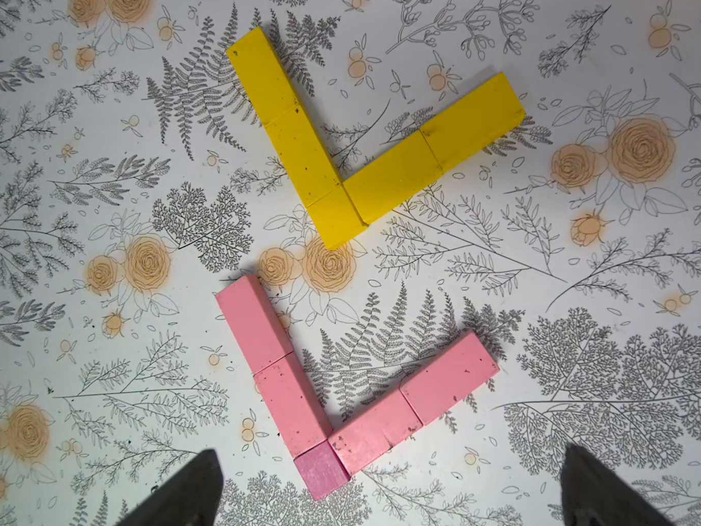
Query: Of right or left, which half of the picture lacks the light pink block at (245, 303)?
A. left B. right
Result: B.
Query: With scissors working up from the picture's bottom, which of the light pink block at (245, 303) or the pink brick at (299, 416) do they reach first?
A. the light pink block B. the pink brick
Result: B.
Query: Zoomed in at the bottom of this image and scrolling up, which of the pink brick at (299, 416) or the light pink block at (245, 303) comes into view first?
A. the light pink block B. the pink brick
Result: B.
